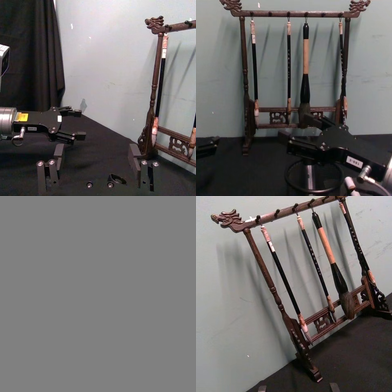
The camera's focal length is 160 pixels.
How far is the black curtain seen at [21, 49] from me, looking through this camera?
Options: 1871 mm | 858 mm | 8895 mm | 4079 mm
858 mm
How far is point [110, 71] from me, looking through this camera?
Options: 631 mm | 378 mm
631 mm
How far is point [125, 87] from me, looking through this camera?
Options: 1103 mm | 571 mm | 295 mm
571 mm
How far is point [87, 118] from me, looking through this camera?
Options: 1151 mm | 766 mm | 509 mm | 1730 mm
766 mm
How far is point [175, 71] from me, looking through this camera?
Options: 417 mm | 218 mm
417 mm
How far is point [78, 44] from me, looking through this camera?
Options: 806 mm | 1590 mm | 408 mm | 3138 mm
806 mm
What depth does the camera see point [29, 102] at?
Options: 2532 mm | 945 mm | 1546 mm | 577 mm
945 mm
